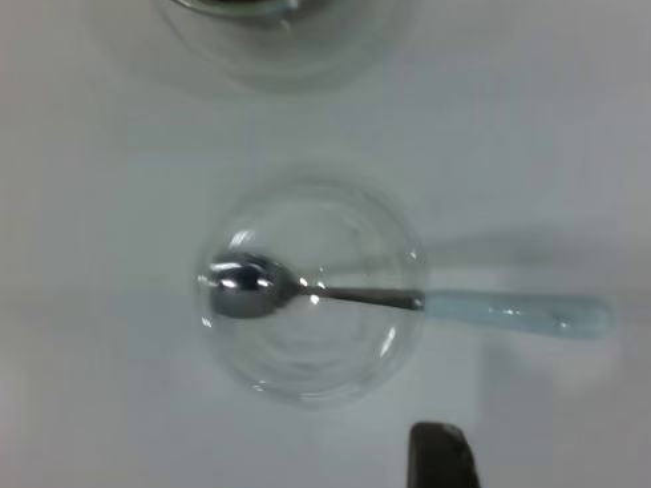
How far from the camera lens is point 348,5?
0.332 meters

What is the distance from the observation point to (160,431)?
323 millimetres

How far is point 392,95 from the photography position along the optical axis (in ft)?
1.067

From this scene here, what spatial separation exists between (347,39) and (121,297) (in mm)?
140

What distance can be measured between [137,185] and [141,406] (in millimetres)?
91

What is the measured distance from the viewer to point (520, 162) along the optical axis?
0.313m

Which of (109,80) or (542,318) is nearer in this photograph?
(542,318)

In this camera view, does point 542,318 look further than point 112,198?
No

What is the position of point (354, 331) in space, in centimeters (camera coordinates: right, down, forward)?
(1.1, 3.4, 31.5)

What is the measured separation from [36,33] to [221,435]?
0.191 meters

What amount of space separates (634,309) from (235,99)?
0.174m

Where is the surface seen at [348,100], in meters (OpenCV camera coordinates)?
(0.009, -0.058, 0.328)

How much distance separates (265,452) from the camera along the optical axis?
31.5 centimetres

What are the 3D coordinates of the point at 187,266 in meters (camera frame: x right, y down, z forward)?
(-0.056, 0.009, 0.329)

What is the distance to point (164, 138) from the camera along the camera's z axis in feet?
1.107

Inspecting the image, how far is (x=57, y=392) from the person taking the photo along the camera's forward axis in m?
0.331

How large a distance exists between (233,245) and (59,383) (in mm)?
93

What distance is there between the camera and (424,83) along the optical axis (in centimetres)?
32.4

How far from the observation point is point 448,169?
0.318 meters

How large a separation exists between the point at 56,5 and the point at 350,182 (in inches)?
6.01
